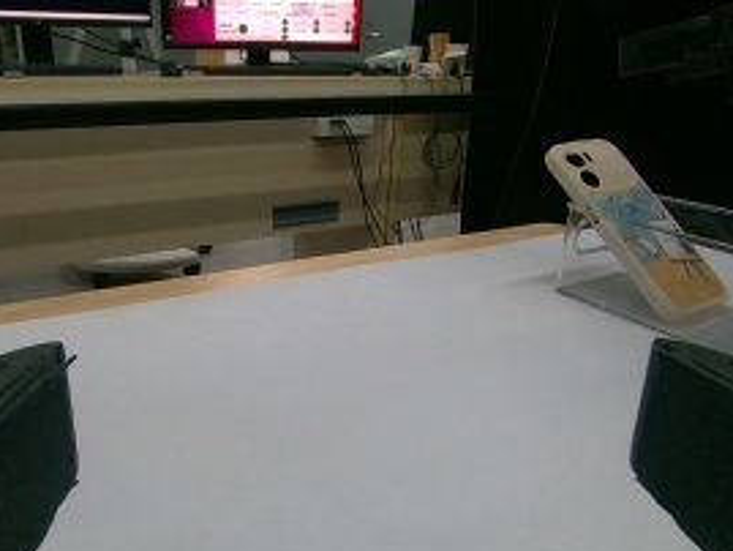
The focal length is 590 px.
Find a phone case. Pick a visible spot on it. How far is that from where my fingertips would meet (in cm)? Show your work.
Where the fingertips would meet: pixel (340, 365), depth ≈ 11.4 cm
Phone case: pixel (679, 285), depth ≈ 43.4 cm
Forward = object depth - fingertip depth = 43.4 - 11.4 = 32.0 cm
Right of the fingertips ≈ 27.8 cm
Down from the fingertips ≈ -3.8 cm
Straight-line distance = √(forward² + right² + down²) = √(32.0² + 27.8² + (-3.8)²) = 42.6 cm
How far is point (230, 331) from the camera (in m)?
0.42
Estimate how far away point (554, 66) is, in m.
1.29
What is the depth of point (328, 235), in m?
1.91
